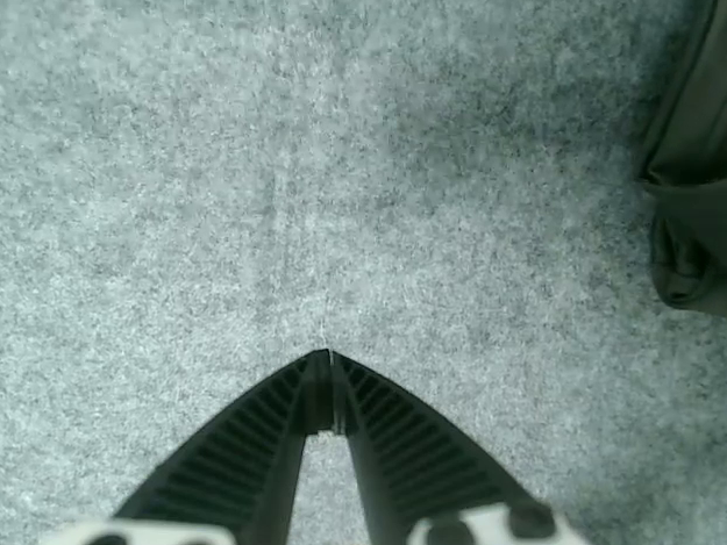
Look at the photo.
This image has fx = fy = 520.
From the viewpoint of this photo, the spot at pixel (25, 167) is 7.7 in away.
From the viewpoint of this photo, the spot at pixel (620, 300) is 8.0 in away.
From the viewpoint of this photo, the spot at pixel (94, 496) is 9.3 in away.
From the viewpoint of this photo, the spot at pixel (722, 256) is 6.7 in away.
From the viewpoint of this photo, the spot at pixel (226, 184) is 7.7 in away.
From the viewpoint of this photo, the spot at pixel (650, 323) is 8.1 in away.
